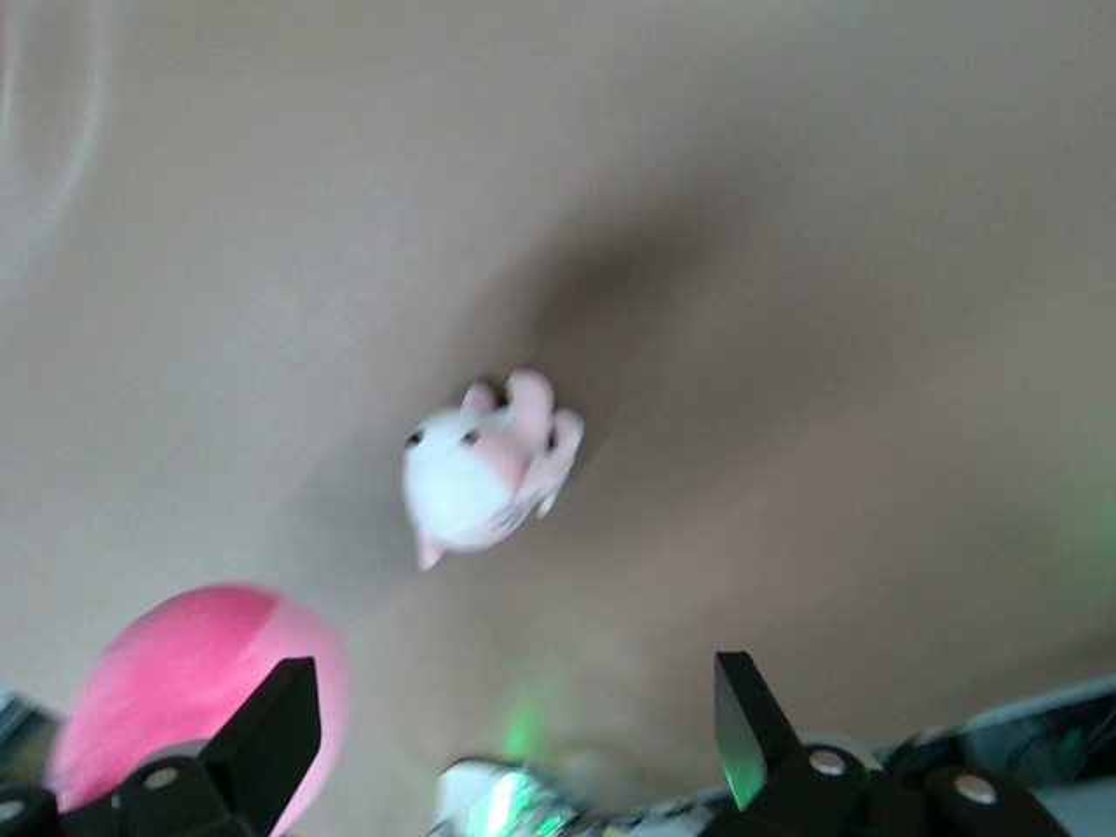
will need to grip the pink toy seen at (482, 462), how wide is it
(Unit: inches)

From the image, the width of the pink toy seen at (482, 462) is estimated at 4.1 inches.

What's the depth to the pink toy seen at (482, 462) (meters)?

From the lens, the pink toy seen at (482, 462) is about 0.515 meters away.

